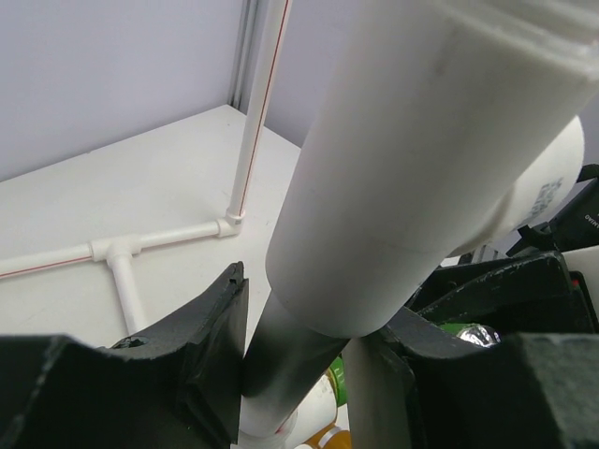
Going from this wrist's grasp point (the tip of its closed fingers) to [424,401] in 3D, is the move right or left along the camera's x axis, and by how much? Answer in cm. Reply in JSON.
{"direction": "right", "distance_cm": 2.1}

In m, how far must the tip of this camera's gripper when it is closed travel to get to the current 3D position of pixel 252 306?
0.427

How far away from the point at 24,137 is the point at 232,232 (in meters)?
0.368

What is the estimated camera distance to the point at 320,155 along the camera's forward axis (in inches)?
2.74

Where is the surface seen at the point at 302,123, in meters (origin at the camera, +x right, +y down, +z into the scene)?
(0.004, -0.269, 0.920)

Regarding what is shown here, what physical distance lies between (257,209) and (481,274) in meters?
0.541

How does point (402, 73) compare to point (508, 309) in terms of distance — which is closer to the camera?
point (402, 73)

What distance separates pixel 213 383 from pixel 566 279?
0.186 metres

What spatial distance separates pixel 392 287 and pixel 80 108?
0.735 meters

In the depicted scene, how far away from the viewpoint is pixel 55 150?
25.50 inches

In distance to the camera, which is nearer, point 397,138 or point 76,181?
point 397,138

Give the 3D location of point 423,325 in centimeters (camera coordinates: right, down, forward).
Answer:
(2.8, 2.2, 8.5)

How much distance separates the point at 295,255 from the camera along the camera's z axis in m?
0.082

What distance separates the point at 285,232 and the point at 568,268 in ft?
0.626

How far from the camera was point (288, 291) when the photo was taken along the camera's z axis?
8.7 centimetres

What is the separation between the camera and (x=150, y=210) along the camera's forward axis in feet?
2.084

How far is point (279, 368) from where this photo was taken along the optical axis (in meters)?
0.110

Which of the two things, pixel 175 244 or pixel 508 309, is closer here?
pixel 508 309

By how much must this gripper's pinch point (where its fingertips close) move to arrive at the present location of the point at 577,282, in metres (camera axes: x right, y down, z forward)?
(0.150, 0.011, 0.046)

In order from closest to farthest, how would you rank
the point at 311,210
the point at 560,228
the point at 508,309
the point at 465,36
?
the point at 465,36 → the point at 311,210 → the point at 508,309 → the point at 560,228

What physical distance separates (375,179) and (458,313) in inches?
6.53

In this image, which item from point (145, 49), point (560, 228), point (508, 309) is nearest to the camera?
point (508, 309)

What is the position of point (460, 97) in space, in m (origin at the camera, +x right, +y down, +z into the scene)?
(0.022, -0.018, 0.051)

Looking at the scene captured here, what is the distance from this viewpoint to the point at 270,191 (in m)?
0.760

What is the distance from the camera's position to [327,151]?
2.67 inches

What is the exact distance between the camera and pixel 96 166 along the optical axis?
672mm

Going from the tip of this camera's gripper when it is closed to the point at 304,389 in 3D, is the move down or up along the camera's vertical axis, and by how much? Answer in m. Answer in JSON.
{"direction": "down", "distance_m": 0.035}
